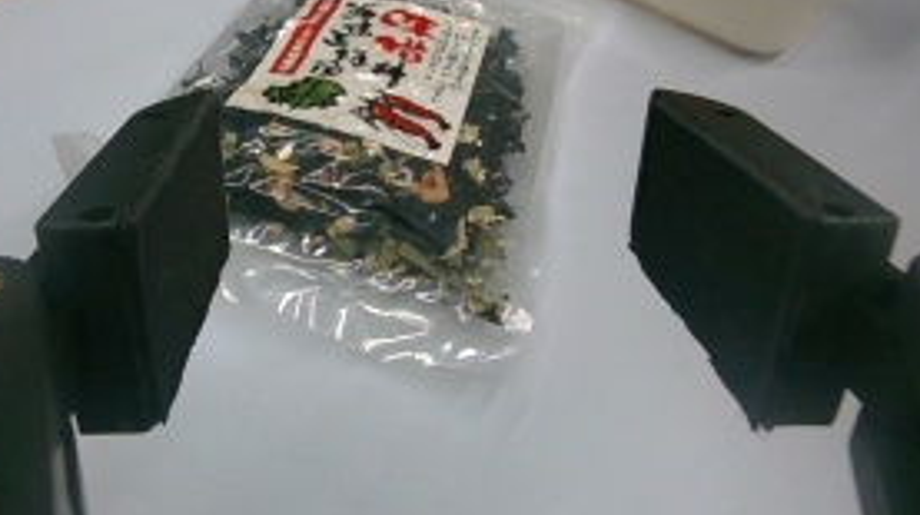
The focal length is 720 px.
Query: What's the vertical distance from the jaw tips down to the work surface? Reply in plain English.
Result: I'd estimate 6.1 in.
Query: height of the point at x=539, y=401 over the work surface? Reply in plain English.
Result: Its height is 0.0 in.
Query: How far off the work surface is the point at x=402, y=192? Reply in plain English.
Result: It's 0.9 in up.
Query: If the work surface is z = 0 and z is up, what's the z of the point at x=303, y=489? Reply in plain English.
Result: Its height is 0.0 in.
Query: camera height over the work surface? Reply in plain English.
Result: It's 8.9 in up.
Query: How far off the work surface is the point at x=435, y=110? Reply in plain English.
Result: It's 0.9 in up.
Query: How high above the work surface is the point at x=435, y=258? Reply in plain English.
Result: Its height is 0.6 in.
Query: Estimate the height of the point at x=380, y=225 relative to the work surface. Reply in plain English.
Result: Its height is 0.7 in.
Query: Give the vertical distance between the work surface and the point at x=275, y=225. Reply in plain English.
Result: It's 0.7 in up.
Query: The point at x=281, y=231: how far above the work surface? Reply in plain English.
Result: Its height is 0.7 in.
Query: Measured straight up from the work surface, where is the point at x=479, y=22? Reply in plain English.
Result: Its height is 0.7 in.
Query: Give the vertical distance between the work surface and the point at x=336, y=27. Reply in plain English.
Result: Its height is 0.8 in.
